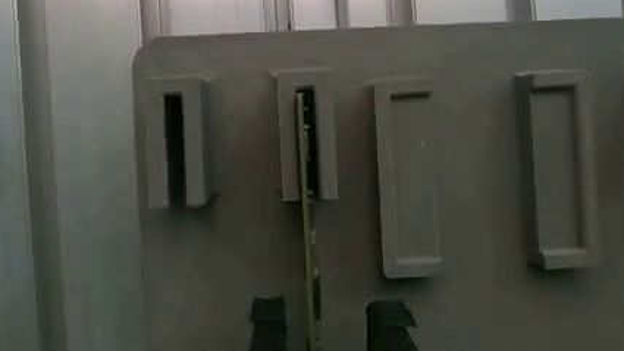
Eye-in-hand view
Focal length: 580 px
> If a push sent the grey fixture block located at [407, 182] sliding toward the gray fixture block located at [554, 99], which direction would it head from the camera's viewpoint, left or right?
Right
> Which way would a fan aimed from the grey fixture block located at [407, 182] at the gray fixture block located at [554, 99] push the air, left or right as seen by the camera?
Right
